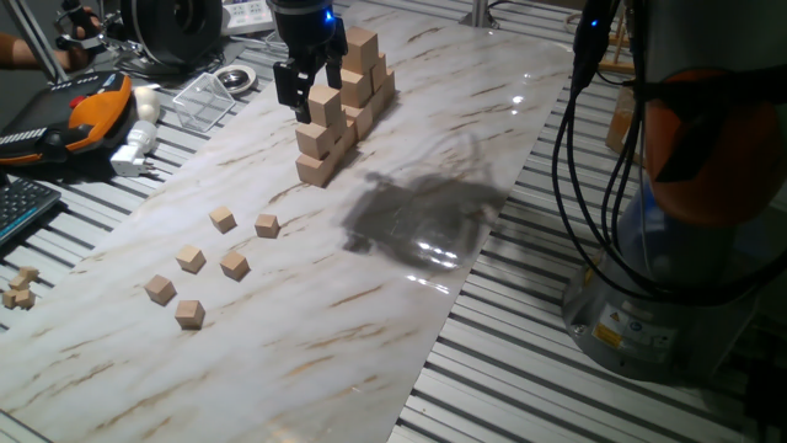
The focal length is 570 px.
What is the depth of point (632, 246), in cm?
67.6
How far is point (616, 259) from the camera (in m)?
0.690
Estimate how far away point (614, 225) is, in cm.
70.4
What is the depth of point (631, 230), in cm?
68.2
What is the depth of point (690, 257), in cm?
64.9
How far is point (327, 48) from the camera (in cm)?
78.0
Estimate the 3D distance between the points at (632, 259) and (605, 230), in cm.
5.7
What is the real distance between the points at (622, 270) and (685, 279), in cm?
6.8
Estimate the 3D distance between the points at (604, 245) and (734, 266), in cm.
14.4
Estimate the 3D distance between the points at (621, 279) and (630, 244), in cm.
4.6
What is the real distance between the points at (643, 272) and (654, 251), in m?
0.027
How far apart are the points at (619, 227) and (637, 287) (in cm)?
7.6
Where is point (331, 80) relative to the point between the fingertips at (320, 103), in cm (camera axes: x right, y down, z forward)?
1.5, -3.9, 1.7
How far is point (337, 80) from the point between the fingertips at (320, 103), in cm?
4.6
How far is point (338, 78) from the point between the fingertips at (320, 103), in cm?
4.9
